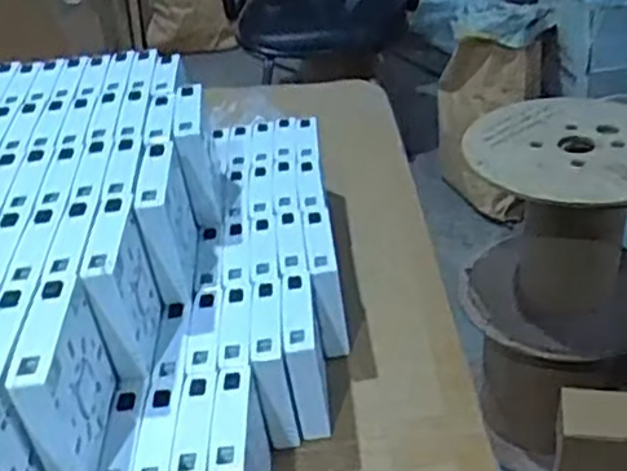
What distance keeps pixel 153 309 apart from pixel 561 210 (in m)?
0.726

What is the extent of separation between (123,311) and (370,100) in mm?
632

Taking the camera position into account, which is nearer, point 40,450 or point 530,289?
point 40,450

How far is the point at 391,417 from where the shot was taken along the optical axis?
55.5 centimetres

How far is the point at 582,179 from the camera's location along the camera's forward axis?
110.7 centimetres

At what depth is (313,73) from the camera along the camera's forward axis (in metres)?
2.379

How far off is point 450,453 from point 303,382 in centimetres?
11.2

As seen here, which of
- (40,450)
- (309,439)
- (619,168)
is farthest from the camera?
(619,168)

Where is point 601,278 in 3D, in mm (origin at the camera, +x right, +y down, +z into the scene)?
(506, 76, 1353)

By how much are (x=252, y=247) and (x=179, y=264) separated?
0.078 meters

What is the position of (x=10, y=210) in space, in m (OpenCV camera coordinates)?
(-0.198, -0.017, 0.524)

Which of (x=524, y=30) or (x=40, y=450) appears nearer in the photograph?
(x=40, y=450)

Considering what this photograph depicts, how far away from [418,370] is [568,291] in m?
0.855

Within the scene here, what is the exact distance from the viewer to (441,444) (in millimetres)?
536

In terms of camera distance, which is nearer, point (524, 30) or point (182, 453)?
point (182, 453)

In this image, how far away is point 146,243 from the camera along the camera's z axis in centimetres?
52.2

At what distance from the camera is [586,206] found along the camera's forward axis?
42.35 inches

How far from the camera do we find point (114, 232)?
491 millimetres

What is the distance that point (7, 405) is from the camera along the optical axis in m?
0.386

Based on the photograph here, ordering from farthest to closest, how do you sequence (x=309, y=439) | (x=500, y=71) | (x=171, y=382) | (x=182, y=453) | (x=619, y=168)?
(x=500, y=71) > (x=619, y=168) > (x=309, y=439) > (x=171, y=382) > (x=182, y=453)

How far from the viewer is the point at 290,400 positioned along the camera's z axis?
532 mm

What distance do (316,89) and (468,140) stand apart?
276 mm

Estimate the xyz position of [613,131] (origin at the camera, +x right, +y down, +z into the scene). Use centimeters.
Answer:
(47.5, -16.5, 121.8)
